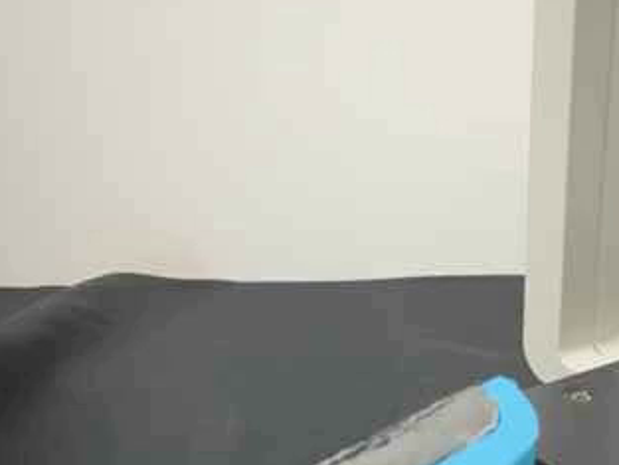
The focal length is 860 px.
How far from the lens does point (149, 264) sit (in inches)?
52.13

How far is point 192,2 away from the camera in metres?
1.21

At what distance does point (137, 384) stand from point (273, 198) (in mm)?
458

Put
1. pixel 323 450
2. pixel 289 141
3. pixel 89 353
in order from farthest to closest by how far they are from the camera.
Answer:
pixel 289 141, pixel 89 353, pixel 323 450

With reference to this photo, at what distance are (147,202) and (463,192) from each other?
460mm

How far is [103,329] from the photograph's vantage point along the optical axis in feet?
3.42

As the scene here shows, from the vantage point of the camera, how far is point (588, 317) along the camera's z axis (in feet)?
1.14

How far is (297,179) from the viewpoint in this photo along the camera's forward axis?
4.108 ft

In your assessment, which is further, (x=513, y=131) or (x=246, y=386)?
(x=513, y=131)

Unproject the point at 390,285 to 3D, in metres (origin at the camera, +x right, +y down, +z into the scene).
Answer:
(0.113, 0.075, 1.193)

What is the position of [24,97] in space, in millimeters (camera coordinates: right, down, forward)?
(-393, -185, 1279)

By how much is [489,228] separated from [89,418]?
0.66 m

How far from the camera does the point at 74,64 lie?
1.26 m

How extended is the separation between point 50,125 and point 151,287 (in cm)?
27.6

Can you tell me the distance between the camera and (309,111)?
4.012 feet

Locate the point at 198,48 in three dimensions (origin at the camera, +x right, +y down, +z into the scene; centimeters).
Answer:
(-14.8, -24.9, 122.4)

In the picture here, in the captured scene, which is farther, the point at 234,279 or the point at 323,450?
the point at 234,279

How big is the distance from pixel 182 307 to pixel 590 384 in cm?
86.5

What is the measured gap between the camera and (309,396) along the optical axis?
32.42 inches

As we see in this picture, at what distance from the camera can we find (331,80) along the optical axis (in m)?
1.21

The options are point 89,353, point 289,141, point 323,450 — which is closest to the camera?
point 323,450

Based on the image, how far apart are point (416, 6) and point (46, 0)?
498 millimetres
